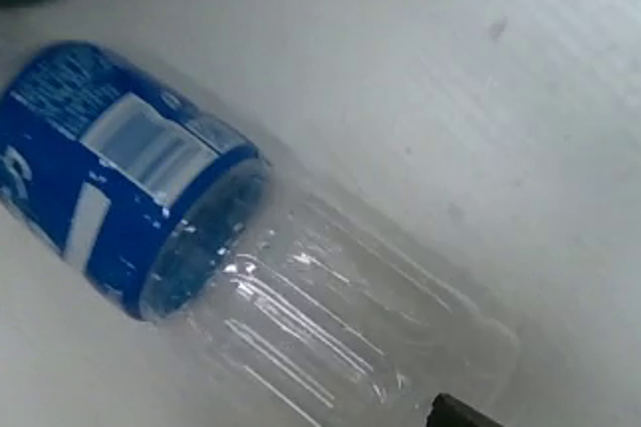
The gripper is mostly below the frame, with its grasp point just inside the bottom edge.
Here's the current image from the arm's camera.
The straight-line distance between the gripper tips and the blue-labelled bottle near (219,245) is 113 mm.
